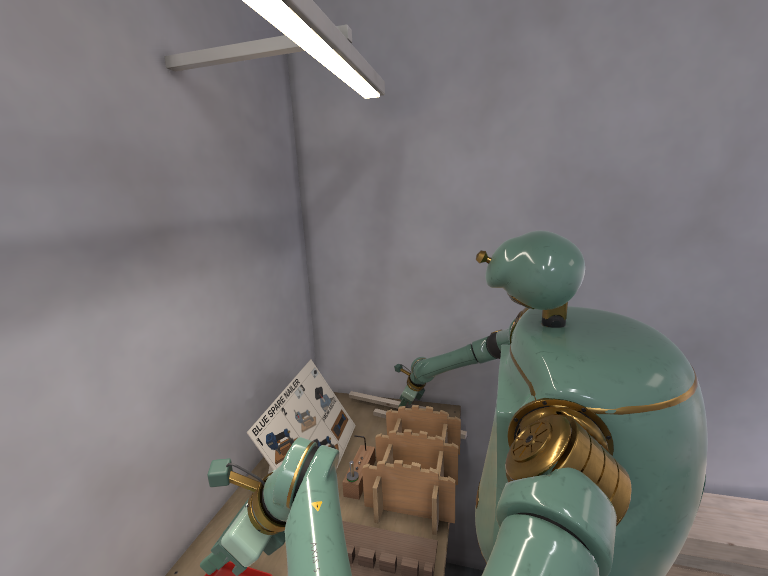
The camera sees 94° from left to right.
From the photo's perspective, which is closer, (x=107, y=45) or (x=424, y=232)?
(x=107, y=45)

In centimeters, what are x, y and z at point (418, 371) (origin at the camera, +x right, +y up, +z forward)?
(12.0, -28.9, 125.1)

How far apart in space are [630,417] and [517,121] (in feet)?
3.28

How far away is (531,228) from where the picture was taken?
3.996 ft

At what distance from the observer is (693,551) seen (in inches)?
42.91

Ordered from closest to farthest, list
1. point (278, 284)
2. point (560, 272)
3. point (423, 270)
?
point (560, 272) → point (278, 284) → point (423, 270)

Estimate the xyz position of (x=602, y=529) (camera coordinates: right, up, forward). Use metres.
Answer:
(0.200, -0.221, 0.330)

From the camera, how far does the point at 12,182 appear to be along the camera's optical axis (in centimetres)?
54.4

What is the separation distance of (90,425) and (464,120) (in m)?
1.25

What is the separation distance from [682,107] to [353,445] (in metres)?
1.44

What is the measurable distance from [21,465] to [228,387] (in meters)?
0.48

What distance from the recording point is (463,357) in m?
1.20

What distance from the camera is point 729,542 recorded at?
41.86 inches

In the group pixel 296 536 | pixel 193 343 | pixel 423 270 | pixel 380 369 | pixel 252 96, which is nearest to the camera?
pixel 296 536

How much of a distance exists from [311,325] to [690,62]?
1.49m

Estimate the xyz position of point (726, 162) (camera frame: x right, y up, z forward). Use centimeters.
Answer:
(98.7, 36.2, 104.1)

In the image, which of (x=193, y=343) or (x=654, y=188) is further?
(x=654, y=188)

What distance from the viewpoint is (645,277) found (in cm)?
116.7

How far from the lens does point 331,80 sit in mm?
1266

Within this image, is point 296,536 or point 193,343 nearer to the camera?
point 296,536

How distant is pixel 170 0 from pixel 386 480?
4.116 ft

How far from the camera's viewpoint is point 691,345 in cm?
118.1

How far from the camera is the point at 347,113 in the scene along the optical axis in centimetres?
128.0
